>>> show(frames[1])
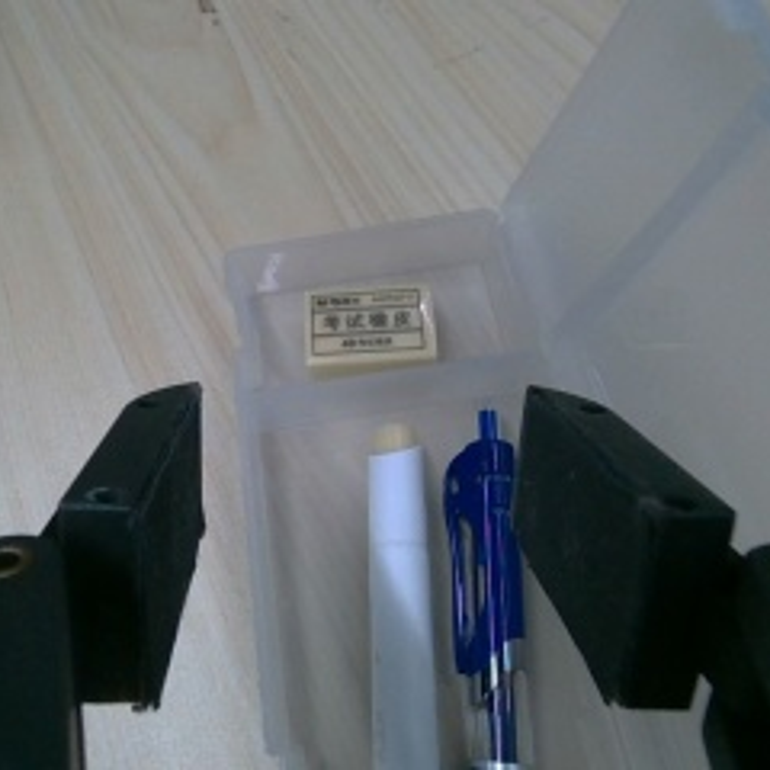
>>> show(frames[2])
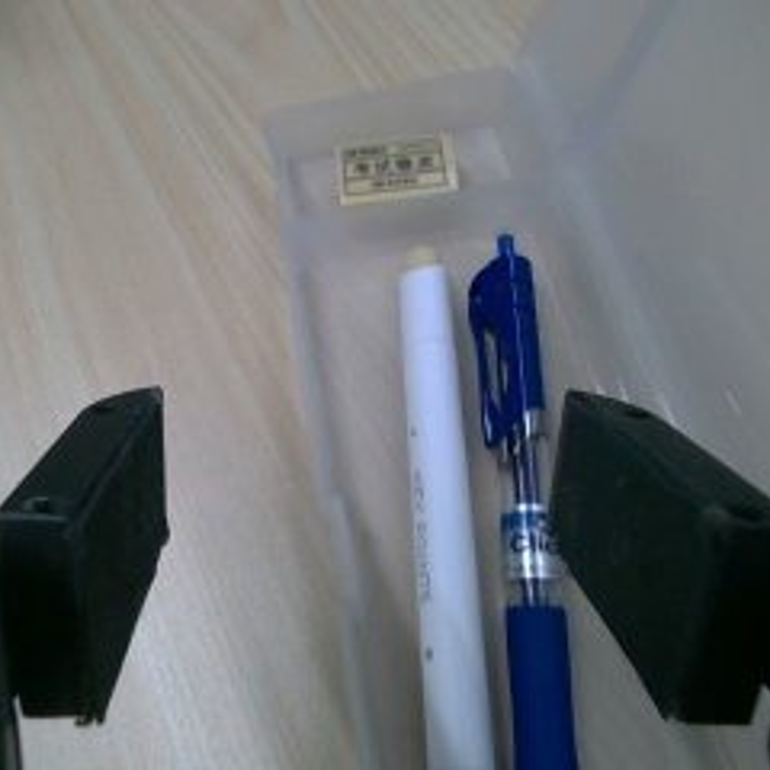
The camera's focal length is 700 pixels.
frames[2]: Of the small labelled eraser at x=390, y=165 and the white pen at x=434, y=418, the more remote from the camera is the small labelled eraser.
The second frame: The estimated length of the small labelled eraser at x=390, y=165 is 3.1 cm.
